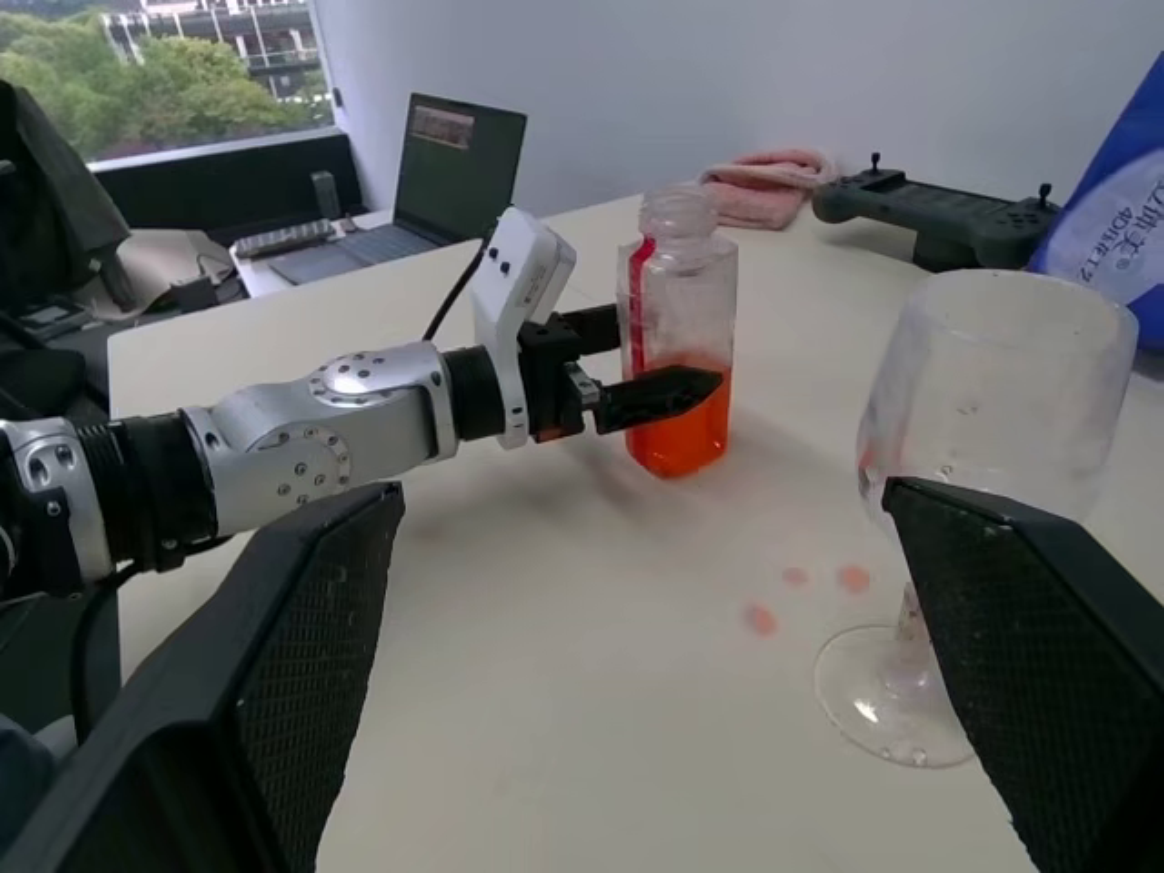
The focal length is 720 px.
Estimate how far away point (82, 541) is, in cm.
28.5
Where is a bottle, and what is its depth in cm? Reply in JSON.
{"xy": [677, 273], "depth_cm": 36.9}
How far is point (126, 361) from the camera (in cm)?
62.5
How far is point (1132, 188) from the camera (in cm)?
49.4
